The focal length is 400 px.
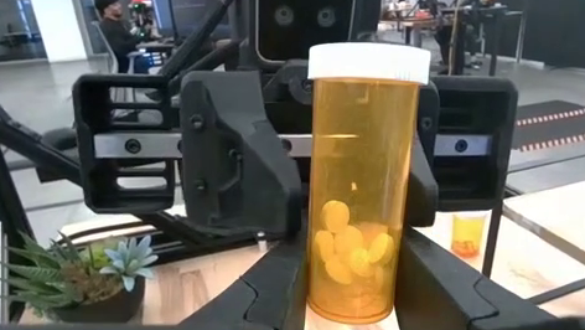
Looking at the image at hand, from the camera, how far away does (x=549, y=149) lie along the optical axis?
281.0 centimetres

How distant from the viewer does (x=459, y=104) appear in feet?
0.60

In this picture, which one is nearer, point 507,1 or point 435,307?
point 435,307

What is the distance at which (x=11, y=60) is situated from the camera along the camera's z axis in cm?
453.5

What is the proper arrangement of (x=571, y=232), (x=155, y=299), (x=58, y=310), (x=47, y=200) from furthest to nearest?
1. (x=47, y=200)
2. (x=155, y=299)
3. (x=58, y=310)
4. (x=571, y=232)

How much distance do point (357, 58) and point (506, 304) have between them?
52mm

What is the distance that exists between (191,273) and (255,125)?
0.47m

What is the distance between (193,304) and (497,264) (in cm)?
38.9

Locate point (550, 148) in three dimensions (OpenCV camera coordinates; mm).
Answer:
(1874, -122, 2831)

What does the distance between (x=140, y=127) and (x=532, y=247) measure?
1.810 ft

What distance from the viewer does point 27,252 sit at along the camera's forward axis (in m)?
0.40

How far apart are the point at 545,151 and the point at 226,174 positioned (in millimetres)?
3196

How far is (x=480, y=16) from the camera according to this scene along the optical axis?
4409 millimetres

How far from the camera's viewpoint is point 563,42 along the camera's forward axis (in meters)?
4.78

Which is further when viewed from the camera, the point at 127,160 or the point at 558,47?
the point at 558,47

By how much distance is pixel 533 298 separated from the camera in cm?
44.6

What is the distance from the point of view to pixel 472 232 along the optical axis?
516mm

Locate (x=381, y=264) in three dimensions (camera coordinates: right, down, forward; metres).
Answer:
(0.020, 0.023, 0.090)

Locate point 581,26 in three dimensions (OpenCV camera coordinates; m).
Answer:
(3.391, -1.622, 4.591)

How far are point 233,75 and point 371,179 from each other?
3.14 inches

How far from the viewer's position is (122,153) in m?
0.17

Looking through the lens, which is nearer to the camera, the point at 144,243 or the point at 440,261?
the point at 440,261

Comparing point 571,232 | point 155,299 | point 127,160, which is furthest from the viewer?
point 155,299
